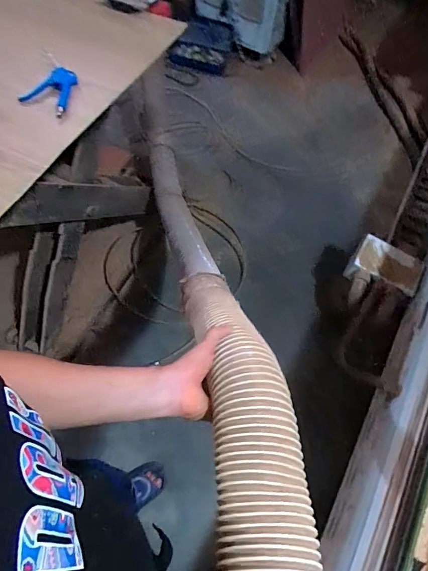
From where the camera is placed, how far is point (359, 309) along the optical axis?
166.1 centimetres

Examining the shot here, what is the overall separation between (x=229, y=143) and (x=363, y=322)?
1.178m

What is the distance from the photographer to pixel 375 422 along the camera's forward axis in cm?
124.7

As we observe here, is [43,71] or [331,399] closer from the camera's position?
[43,71]

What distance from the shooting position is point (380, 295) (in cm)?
156.1

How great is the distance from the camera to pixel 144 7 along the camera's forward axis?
0.943 meters

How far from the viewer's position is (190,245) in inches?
60.54

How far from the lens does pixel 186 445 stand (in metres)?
1.540

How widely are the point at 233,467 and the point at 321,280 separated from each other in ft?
3.421

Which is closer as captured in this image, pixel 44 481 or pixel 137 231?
pixel 44 481

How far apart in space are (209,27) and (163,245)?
3.312 ft

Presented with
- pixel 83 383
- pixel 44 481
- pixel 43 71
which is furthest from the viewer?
pixel 43 71

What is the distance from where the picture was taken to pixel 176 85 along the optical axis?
1.898 m

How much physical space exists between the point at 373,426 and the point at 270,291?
2.923 ft

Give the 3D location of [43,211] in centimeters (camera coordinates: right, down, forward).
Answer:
(-45.5, -19.8, 106.0)

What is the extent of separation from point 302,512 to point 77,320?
3.366 ft

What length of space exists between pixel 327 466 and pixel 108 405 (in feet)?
4.632

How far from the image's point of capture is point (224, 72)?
7.378 ft

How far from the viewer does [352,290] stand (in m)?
1.498

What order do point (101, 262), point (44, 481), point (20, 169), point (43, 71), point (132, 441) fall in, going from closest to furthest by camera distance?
point (44, 481), point (20, 169), point (43, 71), point (132, 441), point (101, 262)

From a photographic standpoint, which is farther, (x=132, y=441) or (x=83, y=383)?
(x=132, y=441)

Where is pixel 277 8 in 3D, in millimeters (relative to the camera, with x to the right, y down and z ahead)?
(338, -1473, 2108)

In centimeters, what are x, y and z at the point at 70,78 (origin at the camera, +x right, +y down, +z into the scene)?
(-30.5, -43.8, 84.0)
